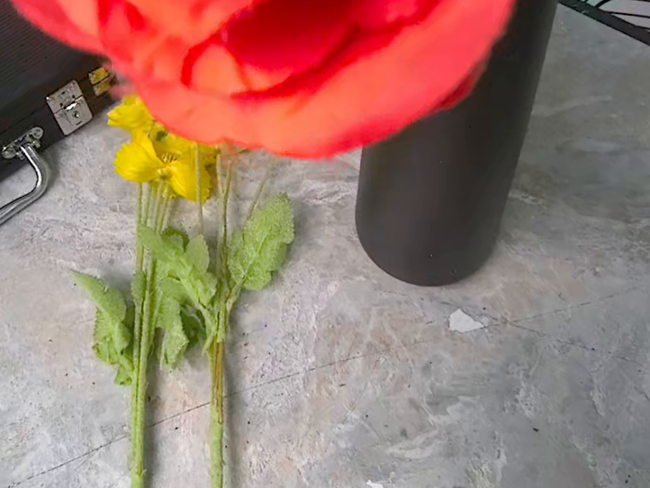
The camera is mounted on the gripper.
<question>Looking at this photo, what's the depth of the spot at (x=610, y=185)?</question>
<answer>roughly 44.3 centimeters</answer>
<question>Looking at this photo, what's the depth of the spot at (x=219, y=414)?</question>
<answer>roughly 33.5 centimeters</answer>
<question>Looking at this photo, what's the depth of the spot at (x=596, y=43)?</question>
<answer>roughly 52.1 centimeters</answer>
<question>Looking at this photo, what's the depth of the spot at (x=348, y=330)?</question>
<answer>roughly 38.2 centimeters</answer>
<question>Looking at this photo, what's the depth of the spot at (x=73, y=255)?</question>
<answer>roughly 40.9 centimeters</answer>
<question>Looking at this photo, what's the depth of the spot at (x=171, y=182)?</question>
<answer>roughly 42.1 centimeters</answer>
